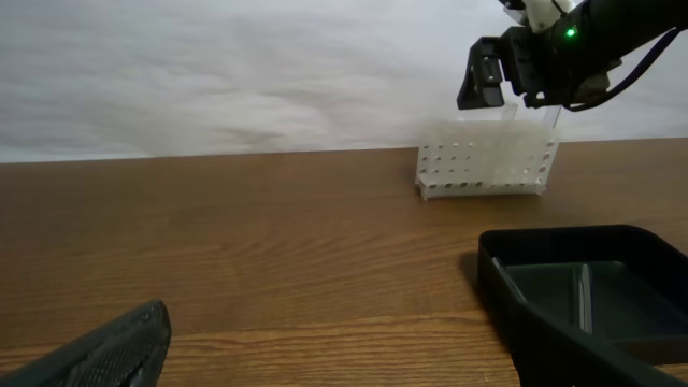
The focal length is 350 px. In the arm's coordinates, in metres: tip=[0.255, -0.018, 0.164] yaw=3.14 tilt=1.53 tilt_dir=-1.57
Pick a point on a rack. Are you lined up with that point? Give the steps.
Rack: at (489, 166)
Going straight down, the gripper lands: below the image
Offset right in the image ≈ 0.185 m
Offset up in the image ≈ 0.380 m
Image right, in the arm's axes = (cos(yaw), sin(yaw)) = (cos(3.14), sin(3.14)) = (-1.000, 0.002)
Image up, in the arm's axes = (-sin(yaw), cos(yaw)) = (-0.002, -1.000)
Move = offset right × image right + offset up × image up = 0.185 × (-1.000, 0.002) + 0.380 × (-0.002, -1.000) = (-0.186, -0.380) m
Goal = tip + move = (0.255, -0.018) + (-0.186, -0.380) = (0.069, -0.398) m
Distance to move = √((-0.186)² + (-0.380)²) = 0.423 m
Lined up (within 0.02 m)? 0.423 ≥ 0.02, so no
